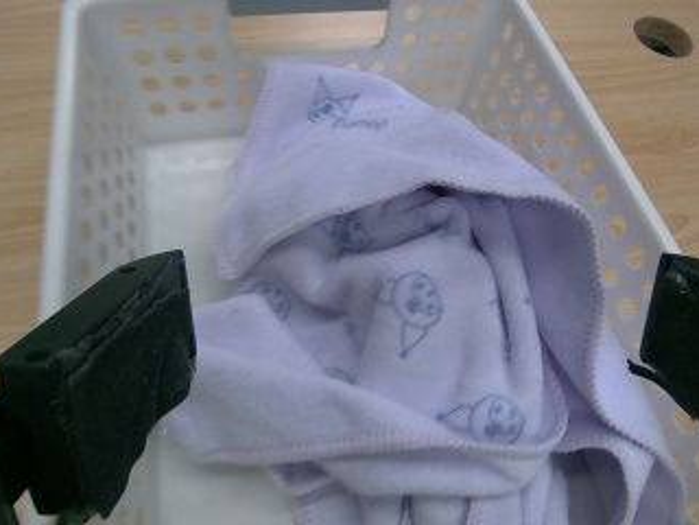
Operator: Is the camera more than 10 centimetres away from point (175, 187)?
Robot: yes
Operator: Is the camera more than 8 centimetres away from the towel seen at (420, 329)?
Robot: yes
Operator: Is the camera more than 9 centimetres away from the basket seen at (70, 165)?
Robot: yes
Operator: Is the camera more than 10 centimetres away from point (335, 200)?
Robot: yes
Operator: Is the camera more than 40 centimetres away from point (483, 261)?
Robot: no
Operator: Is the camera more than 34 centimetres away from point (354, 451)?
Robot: no
